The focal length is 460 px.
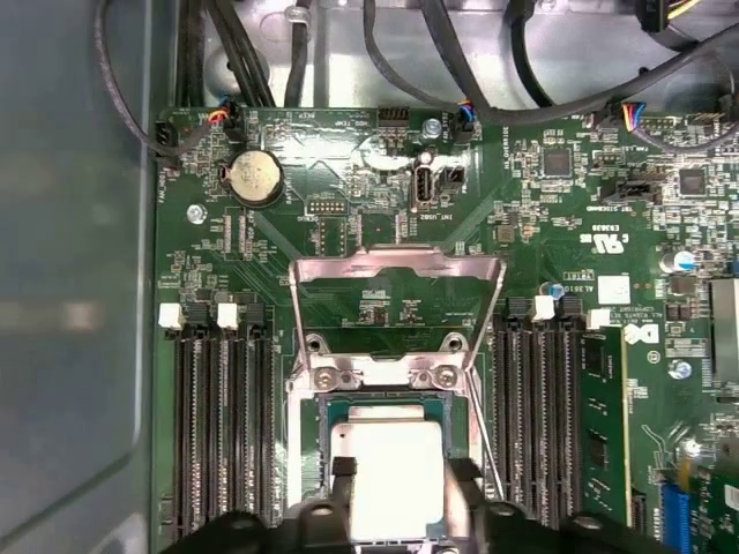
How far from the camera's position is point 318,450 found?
0.176 m

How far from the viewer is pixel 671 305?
185mm

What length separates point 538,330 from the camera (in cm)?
17.8

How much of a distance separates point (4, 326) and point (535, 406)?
0.561ft

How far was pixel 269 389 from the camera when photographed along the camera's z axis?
17.6 cm

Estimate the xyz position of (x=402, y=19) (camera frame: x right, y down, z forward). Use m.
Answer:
(0.015, -0.118, 0.202)

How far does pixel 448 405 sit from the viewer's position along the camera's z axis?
0.176 meters

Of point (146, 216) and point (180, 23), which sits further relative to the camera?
point (180, 23)

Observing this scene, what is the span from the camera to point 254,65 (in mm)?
196

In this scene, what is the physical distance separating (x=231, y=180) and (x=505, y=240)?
0.362ft

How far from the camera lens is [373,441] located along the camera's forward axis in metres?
0.165

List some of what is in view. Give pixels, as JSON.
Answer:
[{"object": "cpu cover", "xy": [397, 267]}]

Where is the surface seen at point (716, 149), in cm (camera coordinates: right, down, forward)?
(14.6, -5.7, 19.1)

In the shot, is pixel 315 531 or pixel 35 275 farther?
pixel 35 275

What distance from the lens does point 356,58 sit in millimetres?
202

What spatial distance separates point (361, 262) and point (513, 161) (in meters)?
0.097

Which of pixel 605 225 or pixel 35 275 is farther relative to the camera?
pixel 605 225

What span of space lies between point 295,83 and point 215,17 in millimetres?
43
